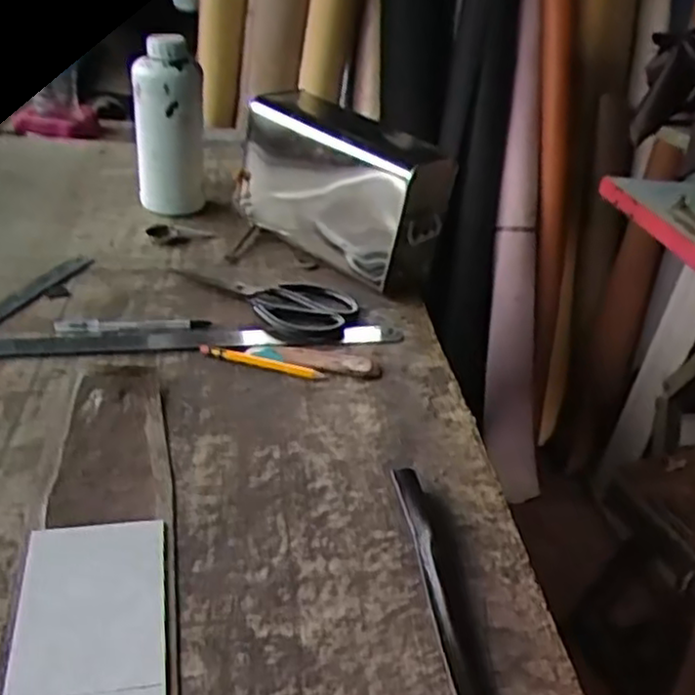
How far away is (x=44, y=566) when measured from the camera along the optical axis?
475 millimetres

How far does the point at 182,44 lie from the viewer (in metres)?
0.92

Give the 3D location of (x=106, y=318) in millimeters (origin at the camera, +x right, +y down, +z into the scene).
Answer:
(-246, -29, 751)

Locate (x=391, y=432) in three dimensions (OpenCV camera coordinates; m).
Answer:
(0.039, 0.074, 0.637)

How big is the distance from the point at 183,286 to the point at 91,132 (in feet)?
2.35

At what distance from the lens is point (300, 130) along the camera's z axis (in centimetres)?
84.4

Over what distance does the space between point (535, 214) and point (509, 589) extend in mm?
1470

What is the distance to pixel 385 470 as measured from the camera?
596mm

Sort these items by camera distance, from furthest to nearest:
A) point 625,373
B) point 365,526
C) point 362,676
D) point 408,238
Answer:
point 625,373 → point 408,238 → point 365,526 → point 362,676

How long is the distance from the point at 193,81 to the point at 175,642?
727 mm

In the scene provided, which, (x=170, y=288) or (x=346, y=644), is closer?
(x=346, y=644)

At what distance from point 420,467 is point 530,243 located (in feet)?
4.11

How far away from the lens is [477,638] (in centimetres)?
47.0

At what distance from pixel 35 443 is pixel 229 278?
32.1 centimetres

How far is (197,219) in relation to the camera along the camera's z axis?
39.25 inches

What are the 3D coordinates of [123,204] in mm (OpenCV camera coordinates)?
(-321, -205, 1052)

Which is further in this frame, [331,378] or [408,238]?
[408,238]

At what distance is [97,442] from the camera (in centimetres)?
58.7

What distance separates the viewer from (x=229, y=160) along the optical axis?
119.2 cm

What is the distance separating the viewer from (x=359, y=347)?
0.75 meters

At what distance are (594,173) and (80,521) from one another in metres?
1.68

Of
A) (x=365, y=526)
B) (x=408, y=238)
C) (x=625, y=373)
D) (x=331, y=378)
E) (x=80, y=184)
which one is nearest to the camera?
(x=365, y=526)

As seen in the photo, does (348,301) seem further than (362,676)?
Yes
